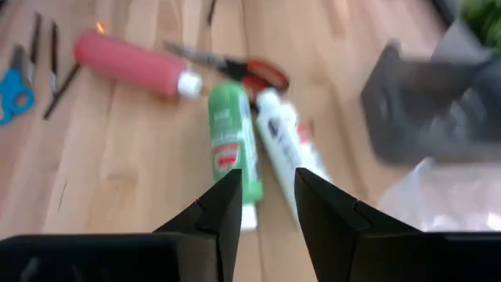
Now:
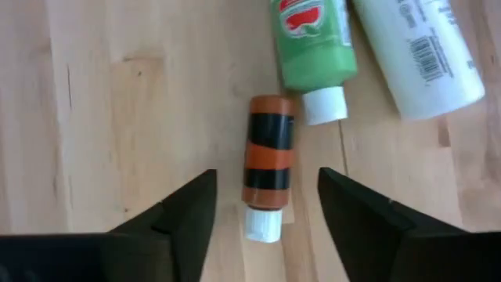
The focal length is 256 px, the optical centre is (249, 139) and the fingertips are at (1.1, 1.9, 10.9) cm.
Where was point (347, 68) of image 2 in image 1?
[253, 193]
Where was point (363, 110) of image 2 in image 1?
[275, 222]
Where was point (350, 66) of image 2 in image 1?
[256, 191]
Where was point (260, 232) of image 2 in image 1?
out of view
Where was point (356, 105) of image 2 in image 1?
[270, 218]
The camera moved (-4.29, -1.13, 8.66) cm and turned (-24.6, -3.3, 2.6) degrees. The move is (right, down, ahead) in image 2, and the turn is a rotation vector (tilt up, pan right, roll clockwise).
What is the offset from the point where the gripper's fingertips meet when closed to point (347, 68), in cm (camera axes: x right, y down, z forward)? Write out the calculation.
Same point in image 1: (253, 193)
Lens distortion: small
With the camera's turn undone = (253, 193) rotated by (24.6, 3.3, -2.6) degrees = (268, 81)
Shift in x = 268 - 347 = -79 px
Pixels from centre = 268 - 249 = 19 px
Depth = (focal length · move right - pixels from centre · move ahead) / shift = (256 · (-4.29) - 19 · 8.66) / (-79) = (-1098.24 - 164.54) / (-79) = -1262.78 / (-79) = 16.0 cm
Right of the camera = (x - centre x) · depth / focal length = (347 - 249) · 16.0 / 256 = 6.1 cm
Down from the camera = (y - centre y) · depth / focal length = (68 - 139) · 16.0 / 256 = -4.4 cm
From the fingertips = (right, down, depth) - fingertips = (6.1, -4.4, 16.0) - (1.1, 1.9, 10.9) = (5.0, -6.3, 5.1) cm
Would closing now pinch that exact spot? no
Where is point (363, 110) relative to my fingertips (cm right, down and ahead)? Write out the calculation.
Same point in image 1: (275, 222)
Lens distortion: small
With the camera's turn undone = (275, 222) rotated by (24.6, 3.3, -2.6) degrees = (290, 108)
Shift in x = 290 - 363 = -73 px
Pixels from centre = 290 - 249 = 41 px
Depth = (focal length · move right - pixels from centre · move ahead) / shift = (256 · (-4.29) - 41 · 8.66) / (-73) = (-1098.24 - 355.06) / (-73) = -1453.3 / (-73) = 19.9 cm
Right of the camera = (x - centre x) · depth / focal length = (363 - 249) · 19.9 / 256 = 8.9 cm
Down from the camera = (y - centre y) · depth / focal length = (110 - 139) · 19.9 / 256 = -2.3 cm
From the fingertips = (right, down, depth) - fingertips = (8.9, -2.3, 19.9) - (1.1, 1.9, 10.9) = (7.8, -4.2, 9.0) cm
Would closing now pinch that exact spot? no
